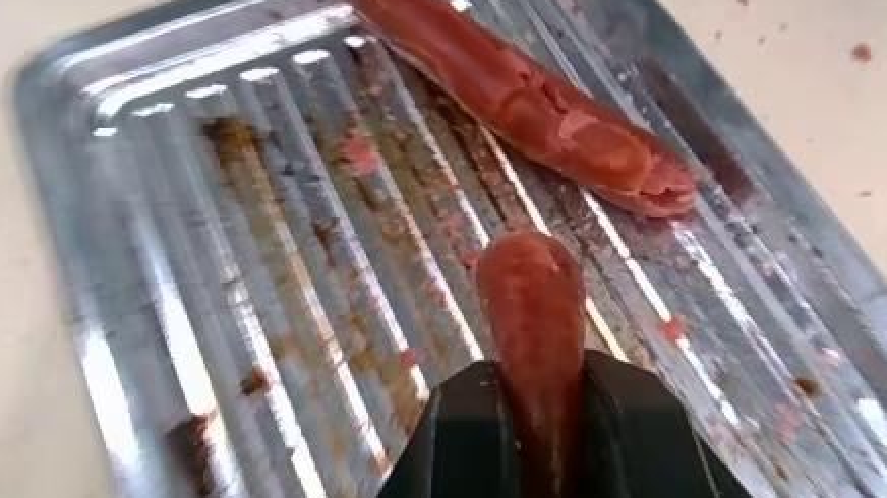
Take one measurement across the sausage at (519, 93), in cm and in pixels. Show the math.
Real span ≈ 1.6 cm
Endpoints: (495, 131), (539, 64)
Span in pixels = √((539 - 495)² + (131 - 64)²) = 80 px
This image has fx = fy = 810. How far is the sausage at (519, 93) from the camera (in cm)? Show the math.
Distance from the camera = focal length × real span / span in pixels = 810 × 1.6 / 80 = 16.2 cm
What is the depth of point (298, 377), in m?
0.145
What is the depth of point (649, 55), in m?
0.175
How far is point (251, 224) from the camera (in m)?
0.159
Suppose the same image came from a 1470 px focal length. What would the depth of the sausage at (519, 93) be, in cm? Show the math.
Distance from the camera = focal length × real span / span in pixels = 1470 × 1.6 / 80 = 29.4 cm
